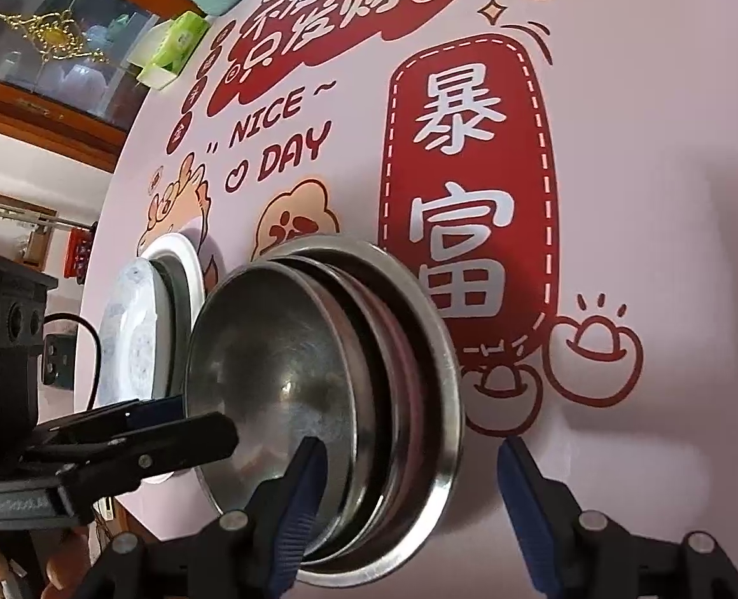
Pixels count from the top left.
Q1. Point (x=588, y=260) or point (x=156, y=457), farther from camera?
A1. Point (x=588, y=260).

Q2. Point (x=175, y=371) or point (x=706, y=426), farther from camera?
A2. Point (x=175, y=371).

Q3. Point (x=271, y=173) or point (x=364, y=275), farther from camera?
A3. Point (x=271, y=173).

